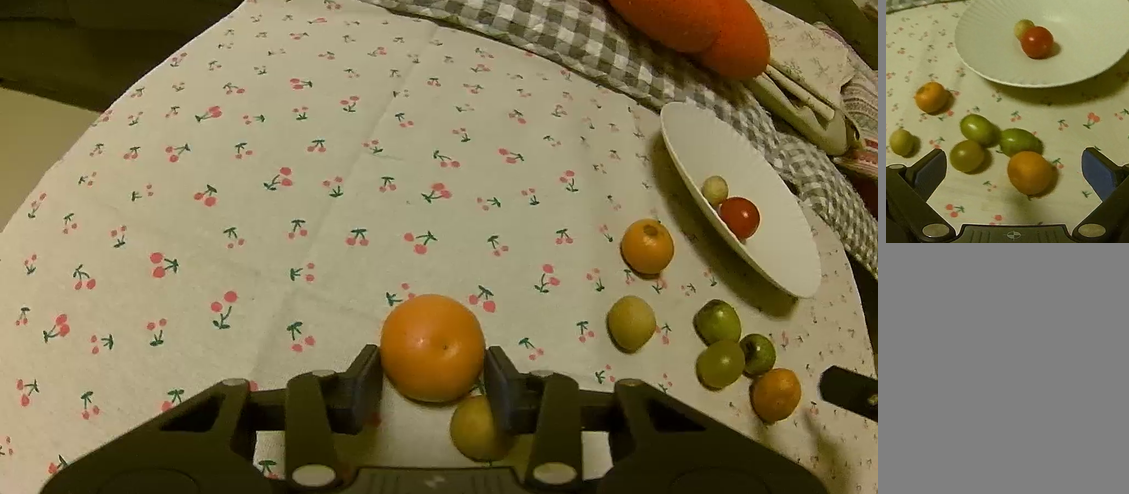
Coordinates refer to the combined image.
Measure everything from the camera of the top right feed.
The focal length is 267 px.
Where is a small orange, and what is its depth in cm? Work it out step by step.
Position in the image: (1030, 171)
Opposite edges: (1012, 156), (1046, 188)
Size in pixels = √((1046 − 1012)² + (188 − 156)²) = 47 px
True size ≈ 3.8 cm
Distance = focal length × true size ÷ size in pixels = 267 × 3.8 ÷ 47 = 21.6 cm
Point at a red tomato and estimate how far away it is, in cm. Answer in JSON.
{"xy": [1036, 41], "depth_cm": 28.9}
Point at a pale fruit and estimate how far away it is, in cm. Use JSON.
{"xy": [1022, 28], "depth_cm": 31.5}
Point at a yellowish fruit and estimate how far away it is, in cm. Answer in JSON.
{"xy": [902, 141], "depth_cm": 24.9}
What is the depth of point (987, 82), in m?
0.303
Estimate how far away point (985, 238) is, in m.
0.055
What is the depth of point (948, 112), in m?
0.288
